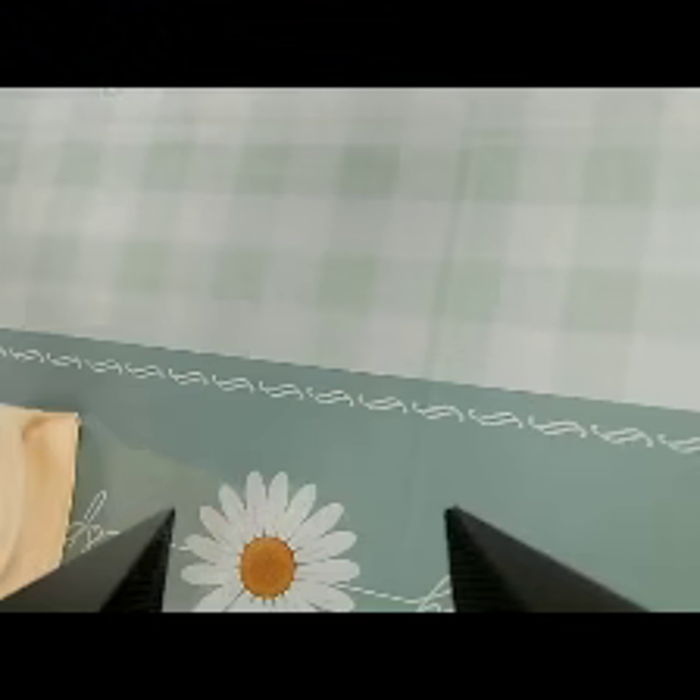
Of the surface at 73,270 and the surface at 439,451, the camera is closer to the surface at 439,451.
